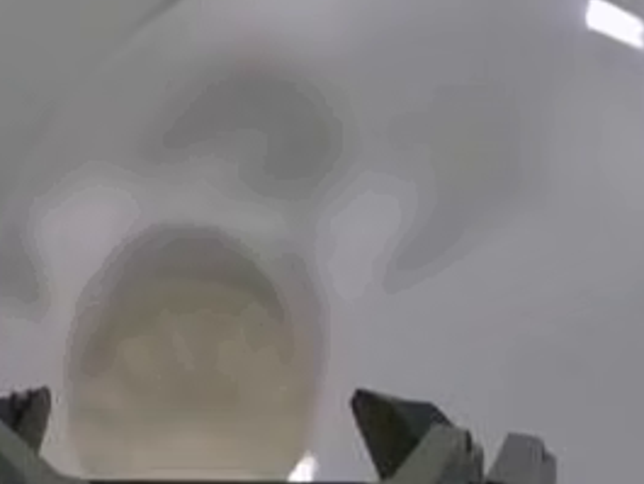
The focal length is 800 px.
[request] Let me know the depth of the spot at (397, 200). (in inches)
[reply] Looks like 11.5 inches.
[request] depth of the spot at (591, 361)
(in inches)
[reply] Maybe 12.1 inches.
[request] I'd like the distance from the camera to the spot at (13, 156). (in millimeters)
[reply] 267 millimeters from the camera.
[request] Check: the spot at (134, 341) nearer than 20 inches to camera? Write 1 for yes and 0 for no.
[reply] 1
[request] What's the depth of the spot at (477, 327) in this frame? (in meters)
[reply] It's 0.299 meters away.
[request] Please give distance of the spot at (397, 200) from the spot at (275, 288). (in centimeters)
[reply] About 5.3 centimeters.
